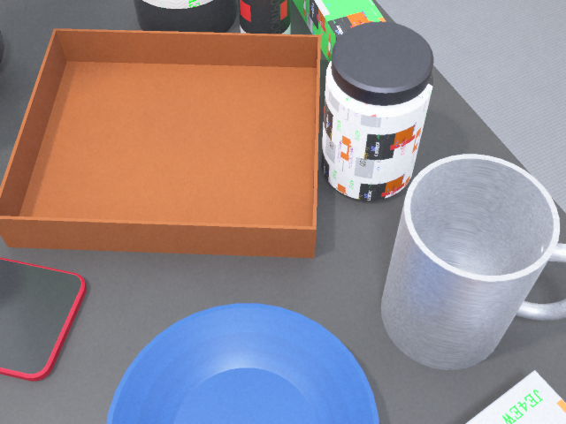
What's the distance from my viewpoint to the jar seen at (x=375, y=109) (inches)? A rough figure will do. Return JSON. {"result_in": 17}
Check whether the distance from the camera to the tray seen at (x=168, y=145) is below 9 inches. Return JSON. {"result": false}
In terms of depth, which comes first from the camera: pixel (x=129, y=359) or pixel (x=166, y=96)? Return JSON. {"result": "pixel (x=129, y=359)"}
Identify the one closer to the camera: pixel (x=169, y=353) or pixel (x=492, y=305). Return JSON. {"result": "pixel (x=492, y=305)"}
